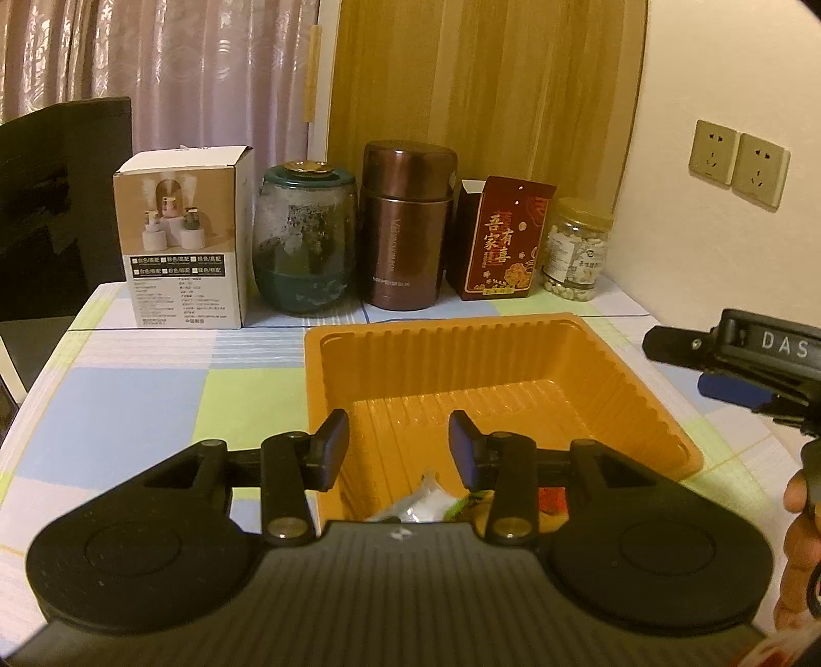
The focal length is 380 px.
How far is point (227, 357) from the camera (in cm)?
35.5
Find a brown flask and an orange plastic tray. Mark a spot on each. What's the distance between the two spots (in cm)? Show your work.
Brown flask: at (406, 202), depth ≈ 40.3 cm
Orange plastic tray: at (543, 378), depth ≈ 37.5 cm
Offset across the image ≈ 23.6 cm
Depth offset = 40.3 - 37.5 = 2.8 cm
Distance = sqrt(offset across the image^2 + depth offset^2) = sqrt(23.6^2 + 2.8^2) = 23.8 cm
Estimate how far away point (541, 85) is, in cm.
44.7
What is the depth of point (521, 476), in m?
0.078
